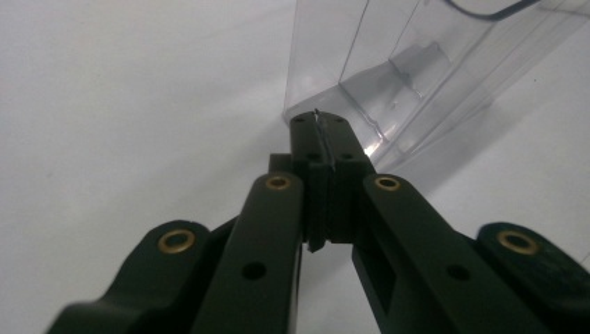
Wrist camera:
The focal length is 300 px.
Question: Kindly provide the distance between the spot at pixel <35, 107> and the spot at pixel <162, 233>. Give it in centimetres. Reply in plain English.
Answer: The straight-line distance between the spot at pixel <35, 107> and the spot at pixel <162, 233> is 13.7 cm.

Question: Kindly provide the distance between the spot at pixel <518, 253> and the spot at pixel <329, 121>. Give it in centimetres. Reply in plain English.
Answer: The straight-line distance between the spot at pixel <518, 253> and the spot at pixel <329, 121> is 7.4 cm.

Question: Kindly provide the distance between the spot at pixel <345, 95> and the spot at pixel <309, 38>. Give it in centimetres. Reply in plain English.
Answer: The straight-line distance between the spot at pixel <345, 95> and the spot at pixel <309, 38> is 4.6 cm.

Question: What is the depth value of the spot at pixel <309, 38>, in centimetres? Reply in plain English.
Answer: The spot at pixel <309, 38> is at a depth of 18.9 cm.

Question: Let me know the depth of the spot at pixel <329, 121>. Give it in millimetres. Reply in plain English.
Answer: The spot at pixel <329, 121> appears at a camera distance of 117 mm.

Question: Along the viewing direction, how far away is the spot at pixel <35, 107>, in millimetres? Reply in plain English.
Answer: Along the camera's viewing axis, the spot at pixel <35, 107> is 149 mm out.

